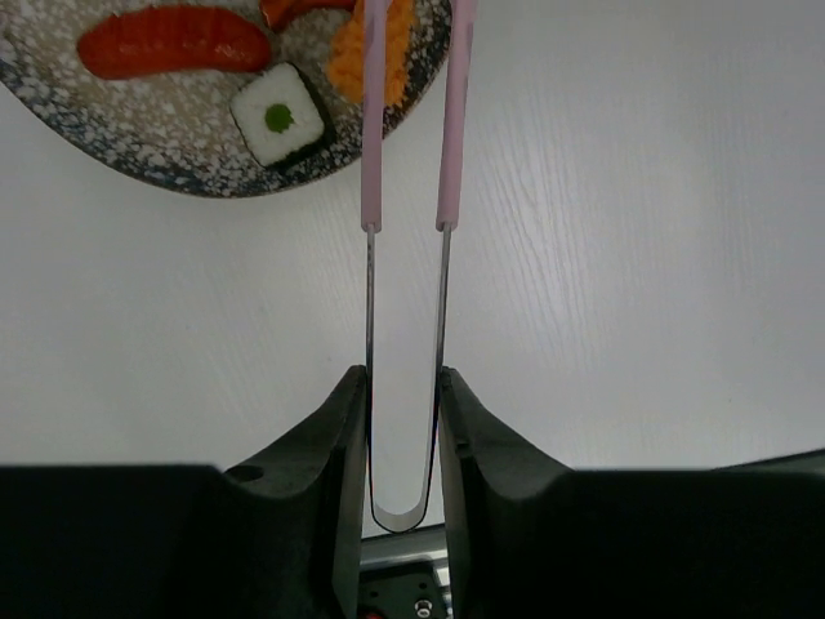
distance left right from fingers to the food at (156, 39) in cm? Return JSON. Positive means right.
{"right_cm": -12.2}
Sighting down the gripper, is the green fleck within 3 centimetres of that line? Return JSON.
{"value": false}
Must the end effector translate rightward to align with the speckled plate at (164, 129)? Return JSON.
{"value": false}
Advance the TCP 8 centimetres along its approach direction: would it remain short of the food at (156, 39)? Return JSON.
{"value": true}
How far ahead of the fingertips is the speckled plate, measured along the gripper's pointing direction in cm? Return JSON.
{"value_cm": 17.2}
